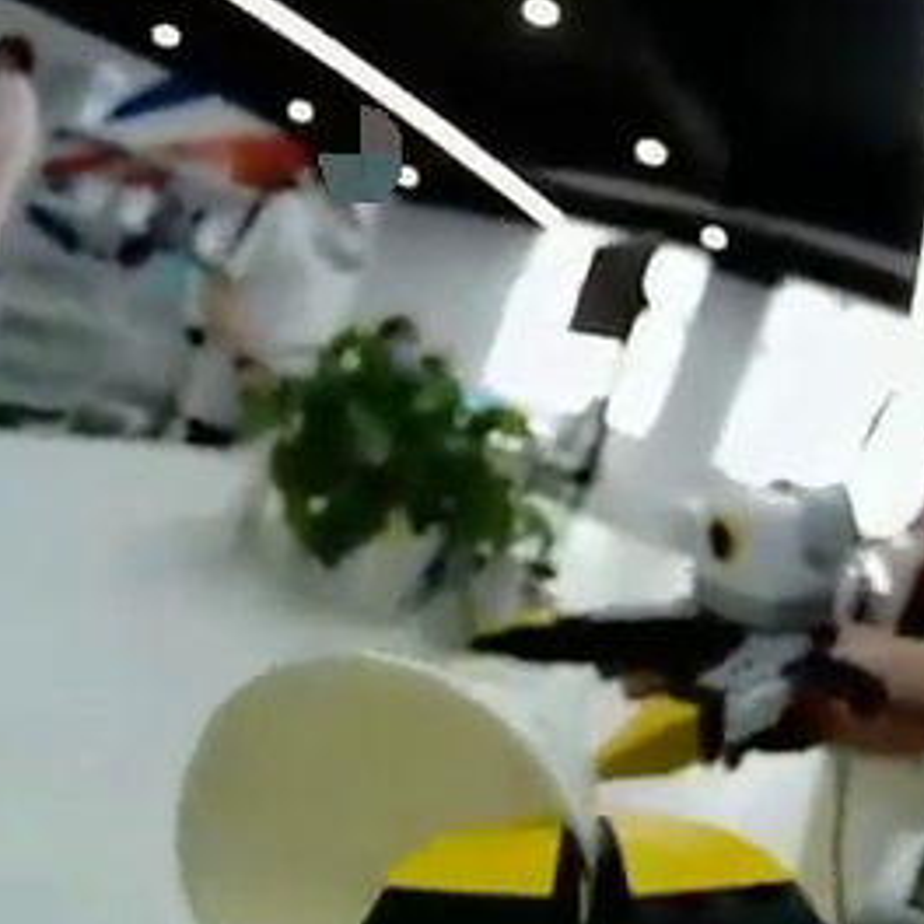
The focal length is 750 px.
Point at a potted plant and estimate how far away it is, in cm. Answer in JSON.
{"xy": [404, 477], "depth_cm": 78.3}
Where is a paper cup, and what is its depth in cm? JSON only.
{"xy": [341, 761], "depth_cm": 10.7}
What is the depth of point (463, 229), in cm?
620.1
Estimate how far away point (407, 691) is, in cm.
10.9
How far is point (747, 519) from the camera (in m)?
0.36
